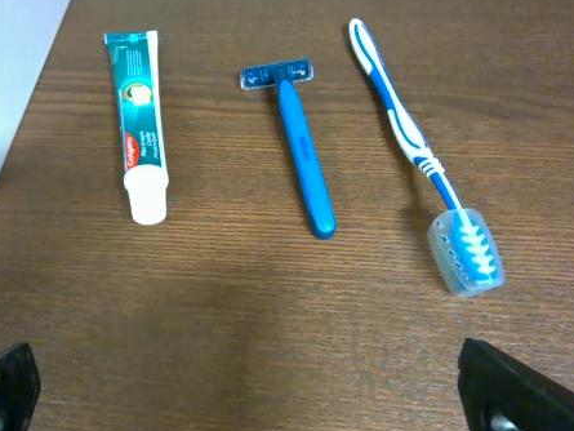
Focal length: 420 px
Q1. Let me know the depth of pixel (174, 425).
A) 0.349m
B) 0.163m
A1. B

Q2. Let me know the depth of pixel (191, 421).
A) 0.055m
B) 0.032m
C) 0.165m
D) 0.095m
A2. C

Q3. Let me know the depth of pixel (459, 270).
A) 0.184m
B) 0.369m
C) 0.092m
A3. A

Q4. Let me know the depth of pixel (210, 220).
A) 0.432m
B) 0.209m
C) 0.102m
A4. B

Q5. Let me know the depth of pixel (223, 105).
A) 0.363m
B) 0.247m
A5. B

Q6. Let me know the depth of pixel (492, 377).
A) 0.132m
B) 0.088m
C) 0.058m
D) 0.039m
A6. B

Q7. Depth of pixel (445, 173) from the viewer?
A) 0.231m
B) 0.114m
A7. A

